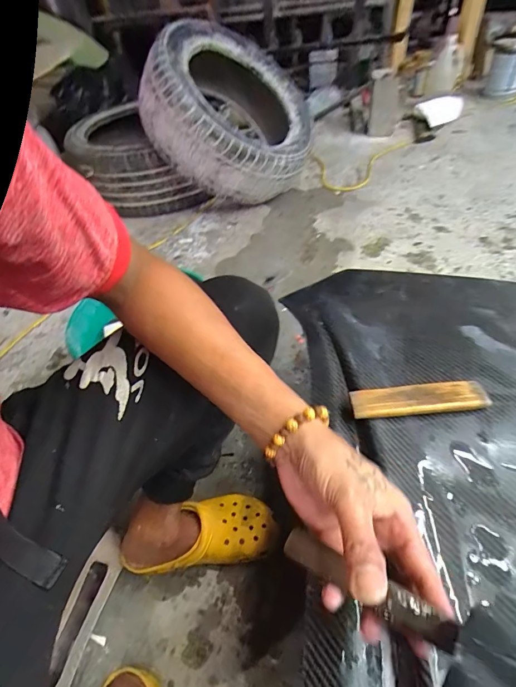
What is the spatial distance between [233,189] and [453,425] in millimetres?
1079

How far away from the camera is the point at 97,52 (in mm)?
1895

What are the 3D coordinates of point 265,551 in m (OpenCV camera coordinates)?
(0.012, 0.337, 0.608)

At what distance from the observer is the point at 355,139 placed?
5.493 feet

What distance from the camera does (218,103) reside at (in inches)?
57.14

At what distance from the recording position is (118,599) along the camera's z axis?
60.9 centimetres

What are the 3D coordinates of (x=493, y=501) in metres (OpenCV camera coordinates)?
(0.231, 0.155, 0.368)

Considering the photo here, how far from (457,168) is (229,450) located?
1.373m

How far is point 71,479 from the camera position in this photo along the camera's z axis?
0.396 metres

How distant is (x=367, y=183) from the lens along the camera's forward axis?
4.768ft

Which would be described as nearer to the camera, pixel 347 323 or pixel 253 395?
pixel 253 395

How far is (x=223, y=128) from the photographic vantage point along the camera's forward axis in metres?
1.121

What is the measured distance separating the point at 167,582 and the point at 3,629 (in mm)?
346

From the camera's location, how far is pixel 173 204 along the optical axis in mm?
1420

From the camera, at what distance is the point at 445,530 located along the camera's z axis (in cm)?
35.5

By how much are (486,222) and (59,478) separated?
135.9 cm

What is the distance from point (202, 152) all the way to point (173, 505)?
1.036m

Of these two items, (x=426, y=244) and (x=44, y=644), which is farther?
(x=426, y=244)

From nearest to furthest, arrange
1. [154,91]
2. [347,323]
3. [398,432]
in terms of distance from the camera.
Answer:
[398,432], [347,323], [154,91]

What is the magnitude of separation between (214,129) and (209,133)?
20 millimetres

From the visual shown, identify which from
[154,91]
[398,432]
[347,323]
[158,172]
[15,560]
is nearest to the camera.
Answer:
[15,560]

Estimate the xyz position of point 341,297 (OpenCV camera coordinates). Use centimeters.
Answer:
(13.6, -7.5, 61.2)

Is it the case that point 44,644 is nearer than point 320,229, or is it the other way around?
point 44,644
